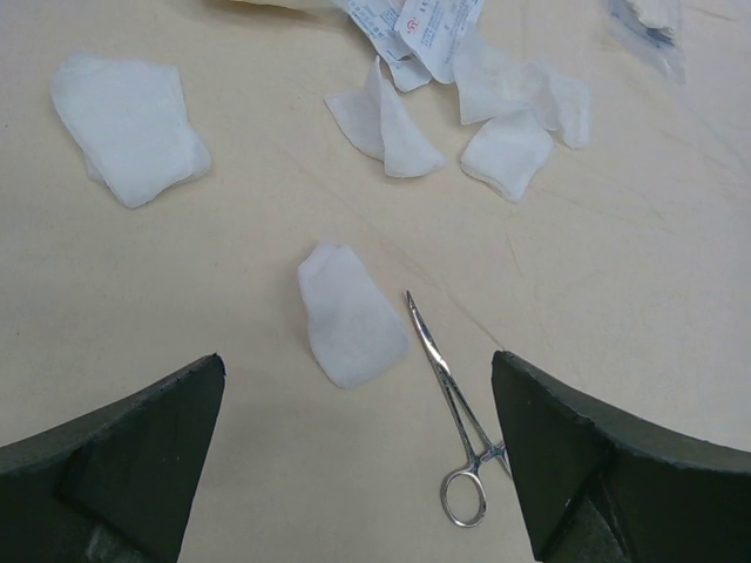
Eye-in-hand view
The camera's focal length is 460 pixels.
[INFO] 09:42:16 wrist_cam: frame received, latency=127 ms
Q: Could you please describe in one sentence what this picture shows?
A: Two dark gripper fingers are above a cream surface with several pieces of white gauze-like material, a metal clamp with finger rings, and some packets near the top edge.
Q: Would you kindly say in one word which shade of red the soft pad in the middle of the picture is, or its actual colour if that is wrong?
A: White
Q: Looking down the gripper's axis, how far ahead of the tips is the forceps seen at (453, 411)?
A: 3.2 cm
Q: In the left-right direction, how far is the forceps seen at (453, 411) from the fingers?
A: 4.6 cm right
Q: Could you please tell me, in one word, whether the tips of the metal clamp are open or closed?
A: Closed
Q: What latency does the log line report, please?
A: 127 ms
